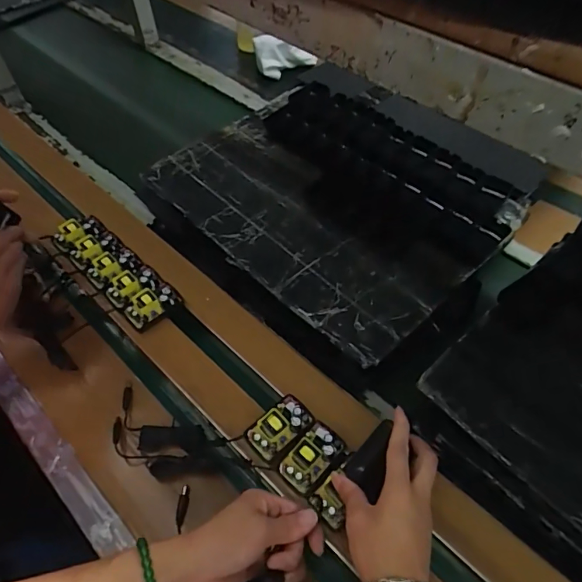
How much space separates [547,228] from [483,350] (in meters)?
0.408

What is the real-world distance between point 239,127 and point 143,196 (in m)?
0.209

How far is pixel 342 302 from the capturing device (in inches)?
22.39

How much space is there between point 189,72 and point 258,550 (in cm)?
99.0

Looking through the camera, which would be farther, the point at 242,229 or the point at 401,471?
the point at 242,229

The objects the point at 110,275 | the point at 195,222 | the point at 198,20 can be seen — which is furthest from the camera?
the point at 198,20

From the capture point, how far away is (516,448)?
0.408m

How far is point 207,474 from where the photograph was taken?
0.508 m

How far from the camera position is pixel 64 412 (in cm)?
62.8

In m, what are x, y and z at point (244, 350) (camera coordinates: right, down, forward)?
(-0.057, 0.072, 0.552)

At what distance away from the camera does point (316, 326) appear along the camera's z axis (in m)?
0.547

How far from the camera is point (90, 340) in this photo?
61.0cm

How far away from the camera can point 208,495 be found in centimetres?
50.5

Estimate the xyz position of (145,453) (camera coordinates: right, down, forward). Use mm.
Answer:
(-168, 188, 525)

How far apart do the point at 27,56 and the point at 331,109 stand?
0.851 meters

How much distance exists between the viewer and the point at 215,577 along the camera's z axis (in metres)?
0.366

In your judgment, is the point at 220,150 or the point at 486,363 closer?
the point at 486,363

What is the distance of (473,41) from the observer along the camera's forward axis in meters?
0.232

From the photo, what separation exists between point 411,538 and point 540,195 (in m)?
0.646

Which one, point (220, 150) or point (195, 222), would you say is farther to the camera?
point (220, 150)

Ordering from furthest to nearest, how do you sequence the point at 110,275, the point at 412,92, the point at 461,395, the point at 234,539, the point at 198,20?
the point at 198,20 → the point at 110,275 → the point at 461,395 → the point at 234,539 → the point at 412,92

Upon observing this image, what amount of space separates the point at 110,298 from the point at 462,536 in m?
0.471

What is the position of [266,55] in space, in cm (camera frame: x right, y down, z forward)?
(-5.5, -52.4, 100.6)
